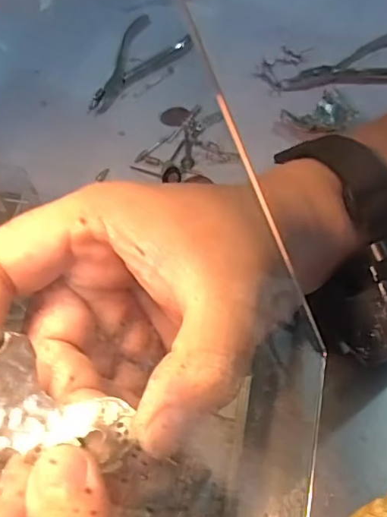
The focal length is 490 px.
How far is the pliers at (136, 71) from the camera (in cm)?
41.2
